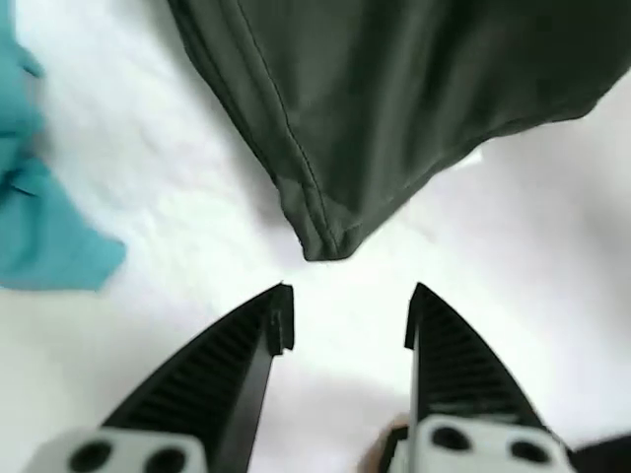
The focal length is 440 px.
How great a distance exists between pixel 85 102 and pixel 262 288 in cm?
12.4

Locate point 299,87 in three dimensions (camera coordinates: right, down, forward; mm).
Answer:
(-7, -63, 190)

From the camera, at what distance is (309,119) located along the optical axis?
19.4cm

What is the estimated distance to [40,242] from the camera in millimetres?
205

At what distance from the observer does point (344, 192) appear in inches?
7.85

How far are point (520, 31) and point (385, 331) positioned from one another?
0.159 metres

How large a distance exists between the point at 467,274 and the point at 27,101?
0.213 metres

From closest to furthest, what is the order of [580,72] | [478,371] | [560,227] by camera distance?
[478,371] → [580,72] → [560,227]

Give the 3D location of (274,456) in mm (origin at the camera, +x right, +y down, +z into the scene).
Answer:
(-26, 142, 286)

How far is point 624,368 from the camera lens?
0.829 feet

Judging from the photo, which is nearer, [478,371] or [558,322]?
[478,371]

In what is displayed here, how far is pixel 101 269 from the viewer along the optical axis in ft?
0.687

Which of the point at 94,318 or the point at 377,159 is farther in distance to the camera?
the point at 94,318

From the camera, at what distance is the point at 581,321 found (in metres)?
0.243

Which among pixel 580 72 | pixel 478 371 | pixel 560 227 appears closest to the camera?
pixel 478 371

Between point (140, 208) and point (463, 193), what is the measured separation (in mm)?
161

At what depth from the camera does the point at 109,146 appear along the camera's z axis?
21.4 centimetres

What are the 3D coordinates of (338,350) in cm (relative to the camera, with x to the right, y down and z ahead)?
(1.4, 6.6, 25.5)

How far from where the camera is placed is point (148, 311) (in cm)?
24.9

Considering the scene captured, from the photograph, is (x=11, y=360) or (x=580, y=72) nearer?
(x=580, y=72)

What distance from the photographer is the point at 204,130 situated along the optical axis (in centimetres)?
21.0

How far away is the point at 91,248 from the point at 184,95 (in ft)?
0.272

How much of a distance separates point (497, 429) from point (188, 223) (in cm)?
18.3
